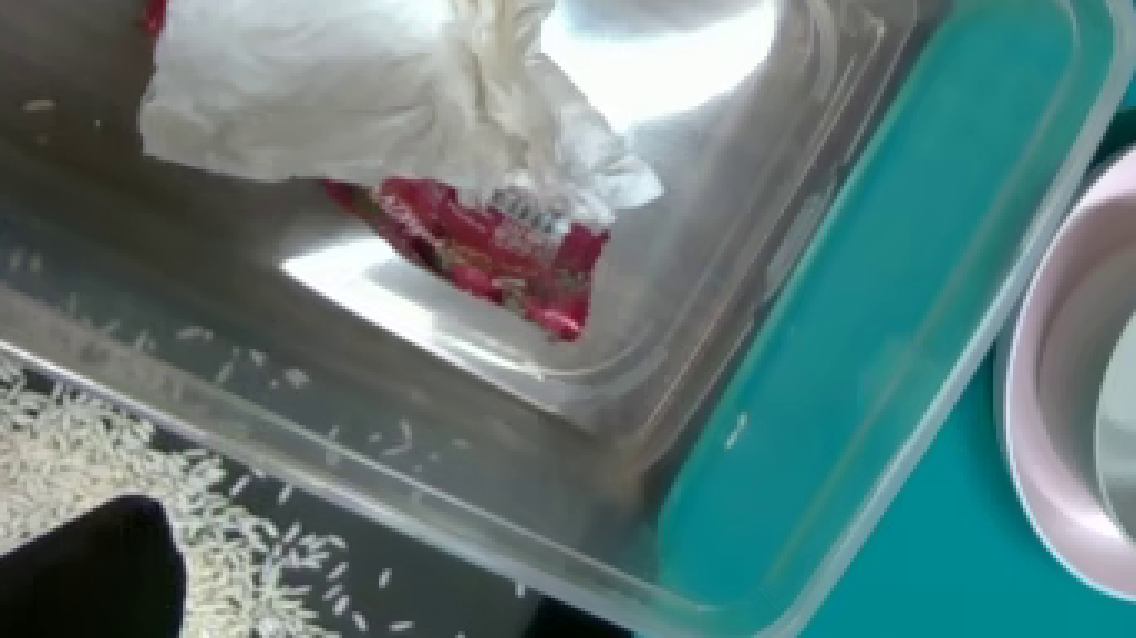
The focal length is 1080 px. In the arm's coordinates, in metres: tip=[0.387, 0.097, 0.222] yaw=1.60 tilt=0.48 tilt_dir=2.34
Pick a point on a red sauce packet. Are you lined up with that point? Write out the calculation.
Red sauce packet: pixel (509, 254)
Where the gripper would land: (427, 208)
Offset right in the image: about 0.021 m
Offset up in the image: about -0.014 m
Image right, in the arm's axes = (cos(yaw), sin(yaw)) = (cos(1.60), sin(1.60)) = (-0.029, 1.000)
Image up, in the arm's axes = (-sin(yaw), cos(yaw)) = (-1.000, -0.029)
Move = offset right * image right + offset up * image up = 0.021 * (-0.029, 1.000) + (-0.014) * (-1.000, -0.029) = (0.013, 0.021) m
New position = tip + move = (0.387, 0.097) + (0.013, 0.021) = (0.400, 0.118) m
Length of the move = sqrt(0.013^2 + 0.021^2) = 0.025 m
Lined up (within 0.02 m)? 0.025 >= 0.02, so no
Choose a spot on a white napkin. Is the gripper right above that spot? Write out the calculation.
White napkin: pixel (353, 68)
Where the gripper would land: (427, 208)
Offset right in the image: about -0.017 m
Offset up in the image: about 0.036 m
Image right, in the arm's axes = (cos(yaw), sin(yaw)) = (cos(1.60), sin(1.60)) = (-0.029, 1.000)
Image up, in the arm's axes = (-sin(yaw), cos(yaw)) = (-1.000, -0.029)
Move = offset right * image right + offset up * image up = -0.017 * (-0.029, 1.000) + 0.036 * (-1.000, -0.029) = (-0.036, -0.018) m
New position = tip + move = (0.387, 0.097) + (-0.036, -0.018) = (0.351, 0.079) m
Length of the move = sqrt((-0.036)^2 + (-0.018)^2) = 0.040 m
Lined up (within 0.02 m)? 0.040 >= 0.02, so no
